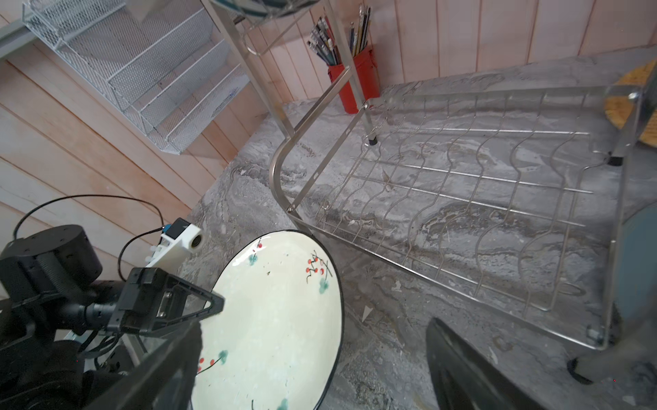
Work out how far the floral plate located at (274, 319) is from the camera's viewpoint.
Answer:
about 247 millimeters
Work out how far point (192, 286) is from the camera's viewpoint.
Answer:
about 297 millimeters
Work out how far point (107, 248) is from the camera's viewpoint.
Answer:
about 585 millimeters
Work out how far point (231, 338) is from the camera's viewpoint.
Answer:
about 262 millimeters
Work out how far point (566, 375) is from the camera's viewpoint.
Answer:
about 190 millimeters
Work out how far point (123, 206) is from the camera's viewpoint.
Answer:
about 595 millimeters
